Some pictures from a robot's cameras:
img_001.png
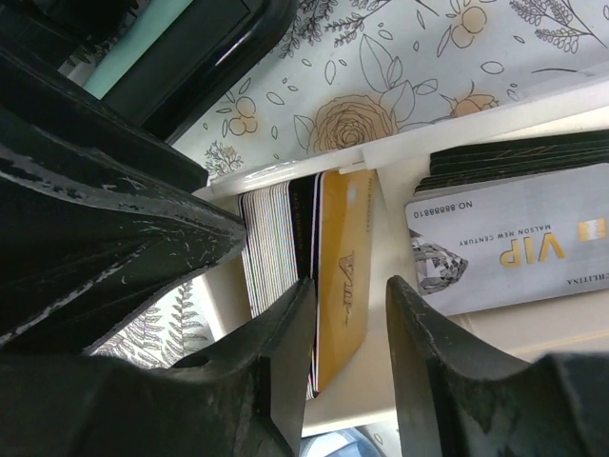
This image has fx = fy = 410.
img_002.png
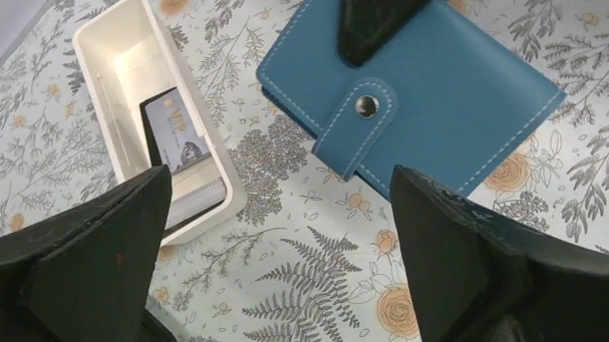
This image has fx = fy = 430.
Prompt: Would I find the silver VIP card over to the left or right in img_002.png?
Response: left

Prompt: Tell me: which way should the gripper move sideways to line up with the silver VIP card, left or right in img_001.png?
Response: right

